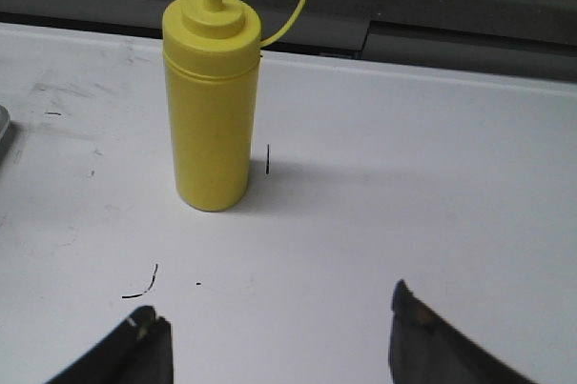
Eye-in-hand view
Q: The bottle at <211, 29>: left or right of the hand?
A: left
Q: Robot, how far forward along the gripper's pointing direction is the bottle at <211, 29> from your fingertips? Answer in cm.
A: 19.1
